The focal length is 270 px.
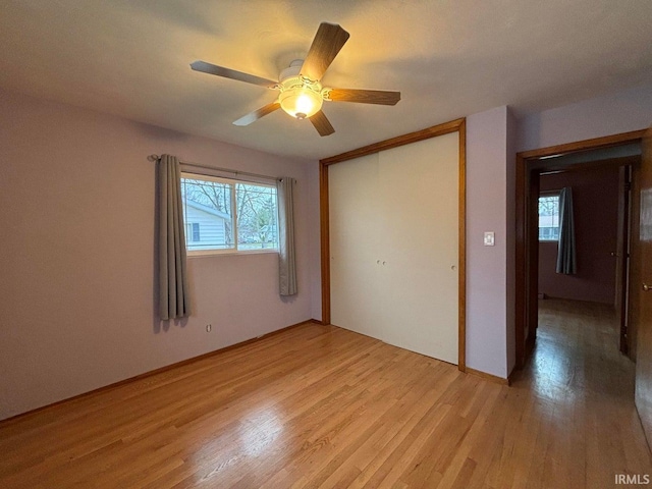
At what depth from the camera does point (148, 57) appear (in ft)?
5.29

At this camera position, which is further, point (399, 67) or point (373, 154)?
point (373, 154)

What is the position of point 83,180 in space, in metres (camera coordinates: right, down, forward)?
(-2.03, -0.53, 2.28)

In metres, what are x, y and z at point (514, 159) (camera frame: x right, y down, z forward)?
(1.74, -0.78, 2.51)

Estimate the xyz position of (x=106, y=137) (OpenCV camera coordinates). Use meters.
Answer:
(-1.92, -0.94, 2.38)

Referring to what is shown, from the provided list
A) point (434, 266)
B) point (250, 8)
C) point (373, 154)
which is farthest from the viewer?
point (373, 154)

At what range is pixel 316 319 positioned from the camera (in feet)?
13.6

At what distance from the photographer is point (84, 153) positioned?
7.47 ft

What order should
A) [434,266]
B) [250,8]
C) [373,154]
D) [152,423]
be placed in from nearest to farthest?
[250,8], [152,423], [434,266], [373,154]

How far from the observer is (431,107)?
2293 mm

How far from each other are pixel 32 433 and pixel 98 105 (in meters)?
2.46

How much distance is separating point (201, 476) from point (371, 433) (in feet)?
3.42

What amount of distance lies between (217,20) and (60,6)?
687 mm

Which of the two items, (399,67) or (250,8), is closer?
(250,8)

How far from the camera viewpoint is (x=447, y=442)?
68.0 inches

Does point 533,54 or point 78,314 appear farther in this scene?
point 78,314

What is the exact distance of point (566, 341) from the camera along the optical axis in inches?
127

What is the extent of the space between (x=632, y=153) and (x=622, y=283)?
4.64 ft

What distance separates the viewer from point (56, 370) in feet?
7.11

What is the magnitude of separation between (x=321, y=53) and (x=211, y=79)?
97 cm

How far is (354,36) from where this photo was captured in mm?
1451

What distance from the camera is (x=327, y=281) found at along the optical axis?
401cm

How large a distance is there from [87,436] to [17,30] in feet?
7.97
